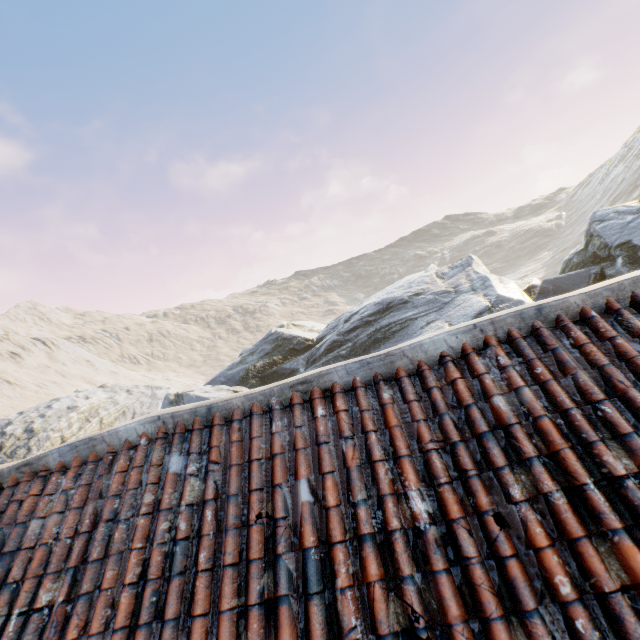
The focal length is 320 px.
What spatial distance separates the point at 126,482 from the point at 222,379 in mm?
20273

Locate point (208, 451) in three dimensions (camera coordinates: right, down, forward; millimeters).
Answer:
(-947, 1116, 2717)

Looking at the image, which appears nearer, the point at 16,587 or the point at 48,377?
the point at 16,587

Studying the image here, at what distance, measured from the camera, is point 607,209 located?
1534 centimetres

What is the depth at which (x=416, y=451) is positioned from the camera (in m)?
2.27

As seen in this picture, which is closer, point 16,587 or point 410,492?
point 410,492

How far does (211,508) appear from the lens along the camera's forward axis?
2371 millimetres

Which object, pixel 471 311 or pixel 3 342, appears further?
pixel 3 342

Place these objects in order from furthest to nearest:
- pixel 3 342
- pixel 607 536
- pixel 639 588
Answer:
pixel 3 342 > pixel 607 536 > pixel 639 588

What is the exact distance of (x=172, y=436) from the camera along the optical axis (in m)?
2.93

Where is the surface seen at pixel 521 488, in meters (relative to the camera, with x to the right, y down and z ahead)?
(1.21, 1.01, 1.92)

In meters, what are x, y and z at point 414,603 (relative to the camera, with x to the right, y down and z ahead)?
(0.51, 1.52, 1.71)

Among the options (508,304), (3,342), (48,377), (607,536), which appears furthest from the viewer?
(3,342)

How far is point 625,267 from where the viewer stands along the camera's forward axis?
13.0 metres

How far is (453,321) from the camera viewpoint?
48.6 feet

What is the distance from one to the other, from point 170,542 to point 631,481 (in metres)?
2.96

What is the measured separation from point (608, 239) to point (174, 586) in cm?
1903

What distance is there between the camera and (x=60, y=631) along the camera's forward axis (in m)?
2.17

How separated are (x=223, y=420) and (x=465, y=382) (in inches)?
81.6

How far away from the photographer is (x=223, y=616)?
75.5 inches

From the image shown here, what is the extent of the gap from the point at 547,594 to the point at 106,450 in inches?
137

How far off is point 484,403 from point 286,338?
22.2m

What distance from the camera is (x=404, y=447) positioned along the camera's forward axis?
2260 millimetres
